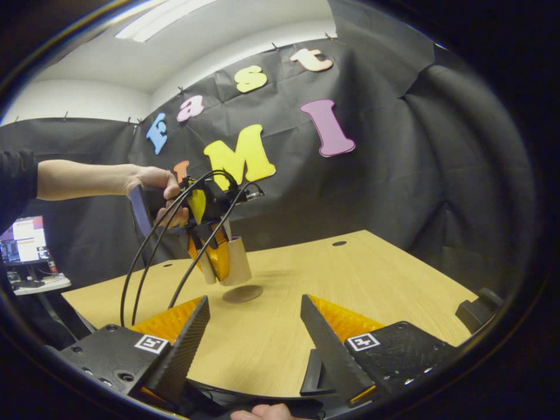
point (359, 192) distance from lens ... 70 cm.
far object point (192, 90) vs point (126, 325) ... Point (192, 90).
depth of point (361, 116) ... 65 cm.
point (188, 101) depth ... 97 cm.
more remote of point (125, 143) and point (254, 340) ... Point (125, 143).
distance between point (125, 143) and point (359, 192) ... 182 cm.
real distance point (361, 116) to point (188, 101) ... 111 cm.
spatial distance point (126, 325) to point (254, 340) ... 28 cm.
